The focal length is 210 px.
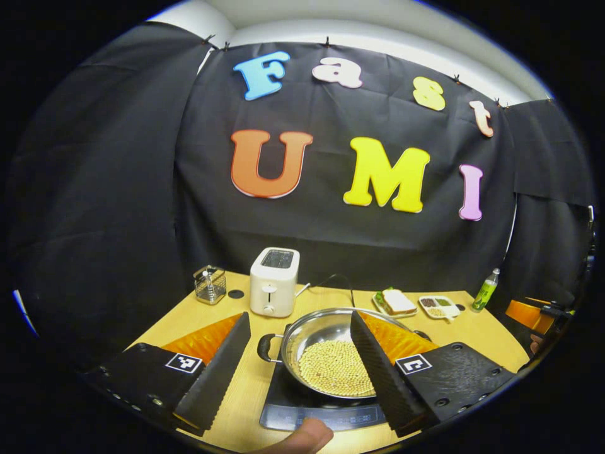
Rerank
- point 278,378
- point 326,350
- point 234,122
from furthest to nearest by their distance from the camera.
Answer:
point 234,122 > point 326,350 > point 278,378

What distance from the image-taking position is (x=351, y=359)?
0.304 meters

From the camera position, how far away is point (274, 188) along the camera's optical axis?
0.705m

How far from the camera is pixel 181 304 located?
450mm

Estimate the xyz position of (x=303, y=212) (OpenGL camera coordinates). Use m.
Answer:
(0.003, 0.057, -0.717)

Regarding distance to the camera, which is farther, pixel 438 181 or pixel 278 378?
pixel 438 181

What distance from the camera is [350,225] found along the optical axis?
2.364 ft

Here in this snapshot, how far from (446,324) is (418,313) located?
4.43 inches

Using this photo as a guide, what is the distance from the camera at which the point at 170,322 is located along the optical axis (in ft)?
1.193

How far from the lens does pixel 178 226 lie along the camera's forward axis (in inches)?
27.24

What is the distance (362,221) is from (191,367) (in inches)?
28.24

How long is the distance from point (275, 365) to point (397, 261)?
64.6cm

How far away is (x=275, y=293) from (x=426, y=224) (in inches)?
25.68

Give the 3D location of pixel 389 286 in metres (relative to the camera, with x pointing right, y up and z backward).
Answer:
(0.370, -0.288, -0.770)

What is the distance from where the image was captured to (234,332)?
0.110 m

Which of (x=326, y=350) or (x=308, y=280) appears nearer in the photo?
(x=326, y=350)

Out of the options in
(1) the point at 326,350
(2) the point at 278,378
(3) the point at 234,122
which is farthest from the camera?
(3) the point at 234,122

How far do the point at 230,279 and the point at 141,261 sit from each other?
0.343 m

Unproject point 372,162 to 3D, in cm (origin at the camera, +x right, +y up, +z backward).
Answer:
(25.6, 27.2, -67.9)

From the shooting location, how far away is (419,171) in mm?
678

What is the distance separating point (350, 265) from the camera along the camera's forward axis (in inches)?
29.54

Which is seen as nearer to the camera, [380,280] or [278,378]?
[278,378]

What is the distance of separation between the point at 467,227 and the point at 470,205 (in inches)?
4.65
